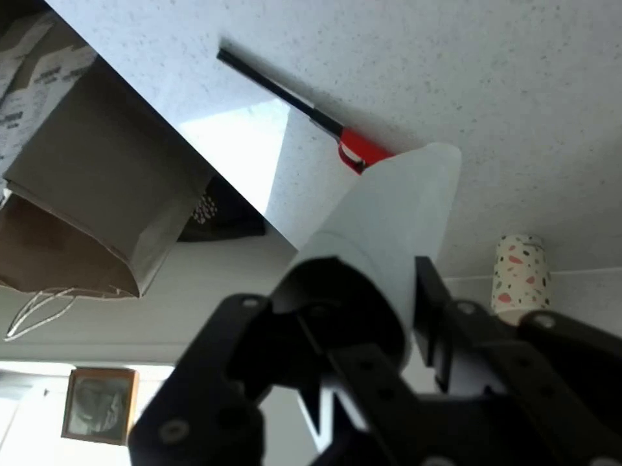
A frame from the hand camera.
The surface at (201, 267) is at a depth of 1.02 m.
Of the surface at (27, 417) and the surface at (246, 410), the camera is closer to the surface at (246, 410).
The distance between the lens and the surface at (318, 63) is 0.42 m.
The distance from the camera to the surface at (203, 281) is 0.99 m.
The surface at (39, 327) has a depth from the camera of 1.11 m.
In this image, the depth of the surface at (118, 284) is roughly 0.71 m.
